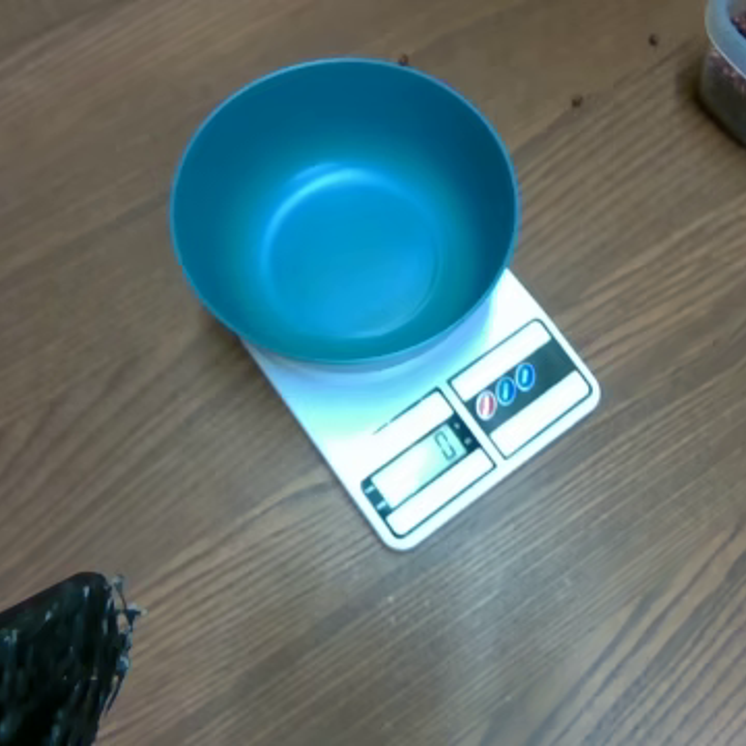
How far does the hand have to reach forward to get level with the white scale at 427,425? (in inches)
10.0in

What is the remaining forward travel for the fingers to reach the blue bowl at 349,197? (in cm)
32.8cm

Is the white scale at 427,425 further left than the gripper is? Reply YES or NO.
YES

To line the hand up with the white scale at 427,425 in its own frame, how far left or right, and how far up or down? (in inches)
0.5in to the left; 4.7in down

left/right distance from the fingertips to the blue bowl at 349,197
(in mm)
59mm to the left

